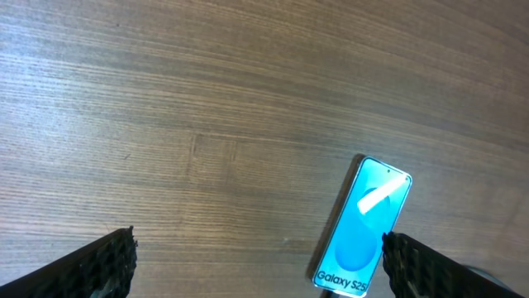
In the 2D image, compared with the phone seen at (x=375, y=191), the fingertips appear lower.
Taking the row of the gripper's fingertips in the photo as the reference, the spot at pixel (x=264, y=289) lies below it.
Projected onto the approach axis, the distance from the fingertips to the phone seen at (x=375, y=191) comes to 167 mm.
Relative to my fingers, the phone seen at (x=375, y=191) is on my right.
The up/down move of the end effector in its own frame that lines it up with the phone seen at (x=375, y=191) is 94 mm down.
